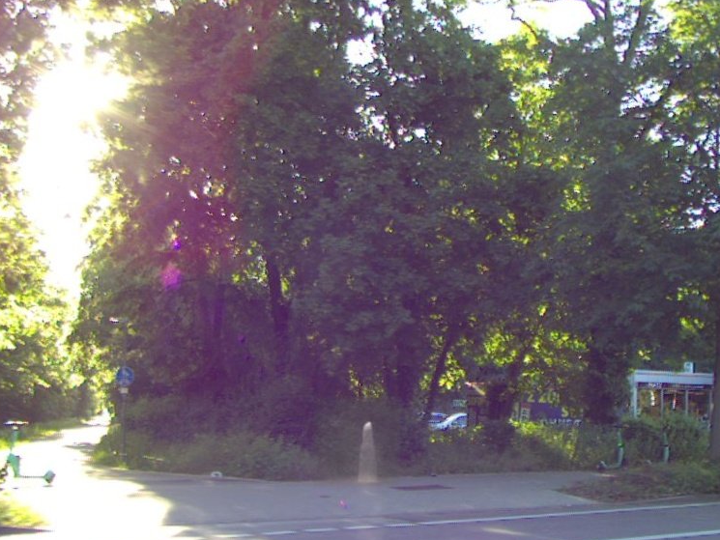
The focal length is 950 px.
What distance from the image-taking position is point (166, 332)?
128 ft

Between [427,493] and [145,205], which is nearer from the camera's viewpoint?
[427,493]

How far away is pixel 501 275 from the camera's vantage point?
24.0 metres

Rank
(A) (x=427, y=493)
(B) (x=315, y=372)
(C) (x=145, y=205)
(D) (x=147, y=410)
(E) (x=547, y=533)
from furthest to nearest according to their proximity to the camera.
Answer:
1. (D) (x=147, y=410)
2. (C) (x=145, y=205)
3. (B) (x=315, y=372)
4. (A) (x=427, y=493)
5. (E) (x=547, y=533)

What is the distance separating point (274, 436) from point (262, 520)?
27.9ft

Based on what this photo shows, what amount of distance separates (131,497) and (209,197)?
54.5ft

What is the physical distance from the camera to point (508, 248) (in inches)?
1036

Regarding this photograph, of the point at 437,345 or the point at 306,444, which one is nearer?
the point at 306,444

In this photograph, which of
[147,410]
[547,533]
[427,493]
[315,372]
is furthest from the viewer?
[147,410]

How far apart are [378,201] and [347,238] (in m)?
1.07

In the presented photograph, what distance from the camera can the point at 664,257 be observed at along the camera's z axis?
695 inches

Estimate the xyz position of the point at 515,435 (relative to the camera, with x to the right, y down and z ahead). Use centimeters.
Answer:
(424, 439, 2632)

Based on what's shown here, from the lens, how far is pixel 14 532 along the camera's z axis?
1119 cm

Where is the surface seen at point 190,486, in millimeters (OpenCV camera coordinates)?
(-3064, 3733, 16667)

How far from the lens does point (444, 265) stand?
2173cm

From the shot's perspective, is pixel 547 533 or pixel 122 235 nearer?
pixel 547 533

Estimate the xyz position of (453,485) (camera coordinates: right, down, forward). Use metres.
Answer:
(1.78, 3.97, 18.08)

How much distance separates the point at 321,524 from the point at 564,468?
38.6 feet

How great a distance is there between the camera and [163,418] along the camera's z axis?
37.8m

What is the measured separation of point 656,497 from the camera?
1702 cm

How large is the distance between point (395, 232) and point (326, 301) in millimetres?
2227

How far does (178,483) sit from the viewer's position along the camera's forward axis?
56.2ft

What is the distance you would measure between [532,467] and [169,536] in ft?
44.8
